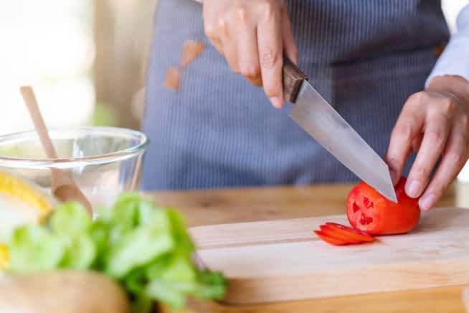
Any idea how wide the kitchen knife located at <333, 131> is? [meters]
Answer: Around 0.04 m, I'd say.
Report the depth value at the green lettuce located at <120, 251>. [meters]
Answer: That's 1.01 m.
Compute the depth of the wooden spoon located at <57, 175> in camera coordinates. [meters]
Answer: Close to 1.26 m.
